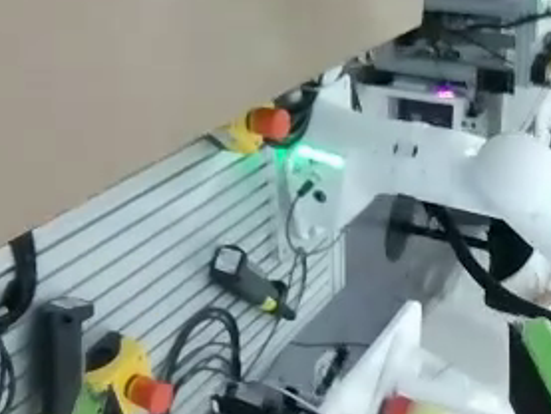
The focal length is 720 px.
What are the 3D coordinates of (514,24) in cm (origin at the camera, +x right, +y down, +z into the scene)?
(86.4, -64.6, 244.8)

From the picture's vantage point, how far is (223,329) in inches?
40.60

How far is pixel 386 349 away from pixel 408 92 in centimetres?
180.8

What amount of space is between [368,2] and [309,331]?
2.332 meters

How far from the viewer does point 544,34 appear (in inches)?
99.59

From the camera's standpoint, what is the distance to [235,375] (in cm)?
107.0

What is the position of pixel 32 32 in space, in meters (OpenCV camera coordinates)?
(-0.174, -0.122, 0.485)

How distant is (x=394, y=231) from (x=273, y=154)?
277.3 cm

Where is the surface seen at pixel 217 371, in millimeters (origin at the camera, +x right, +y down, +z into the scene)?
(-84, 240, 1033)

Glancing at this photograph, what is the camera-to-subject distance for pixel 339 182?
1050 mm

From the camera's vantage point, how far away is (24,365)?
0.702 m

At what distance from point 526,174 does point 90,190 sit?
562 millimetres

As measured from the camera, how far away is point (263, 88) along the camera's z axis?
759 millimetres

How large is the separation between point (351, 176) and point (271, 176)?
11.6cm

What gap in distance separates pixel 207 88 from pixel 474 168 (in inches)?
16.70

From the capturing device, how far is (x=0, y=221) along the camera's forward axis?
0.501 meters

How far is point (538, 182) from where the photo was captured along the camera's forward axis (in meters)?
0.879

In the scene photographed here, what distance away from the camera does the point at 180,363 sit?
95.5 centimetres
